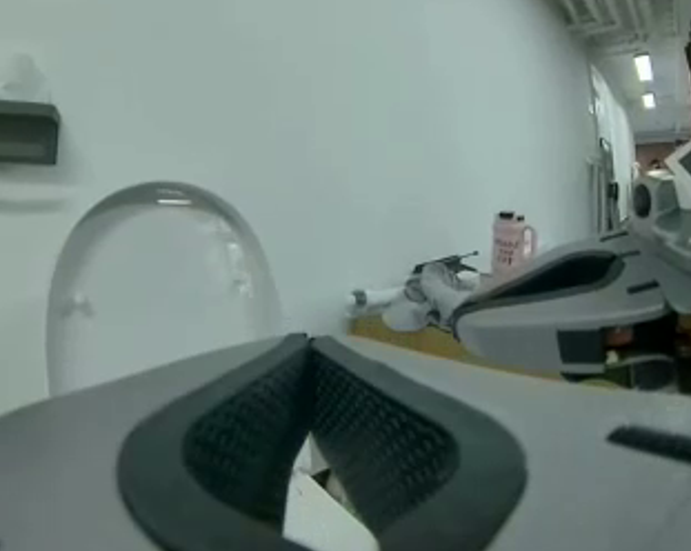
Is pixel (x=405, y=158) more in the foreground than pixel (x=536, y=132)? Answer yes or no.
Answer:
Yes
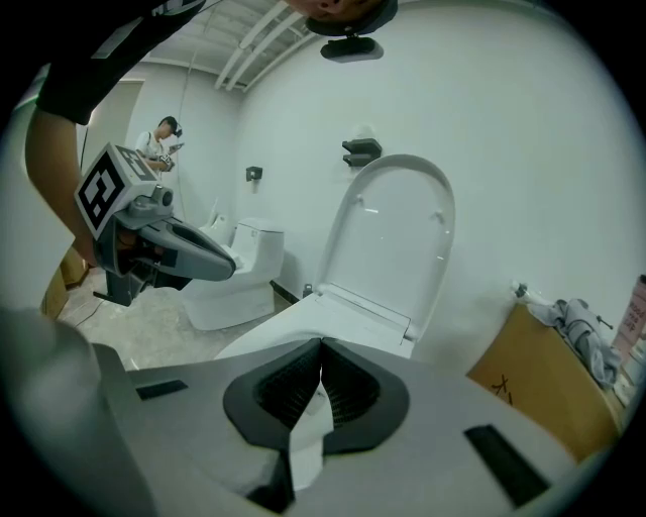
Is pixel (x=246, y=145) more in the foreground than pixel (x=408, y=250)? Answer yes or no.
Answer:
No
